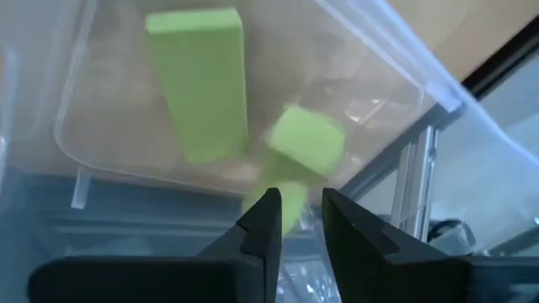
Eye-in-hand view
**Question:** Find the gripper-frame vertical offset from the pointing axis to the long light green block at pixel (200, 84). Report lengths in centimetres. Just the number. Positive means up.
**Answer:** 4.5

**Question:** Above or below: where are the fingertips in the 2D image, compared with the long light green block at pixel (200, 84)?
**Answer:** below

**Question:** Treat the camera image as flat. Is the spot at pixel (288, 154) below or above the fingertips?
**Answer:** above

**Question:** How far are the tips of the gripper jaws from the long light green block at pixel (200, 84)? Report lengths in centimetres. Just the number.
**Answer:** 5.8

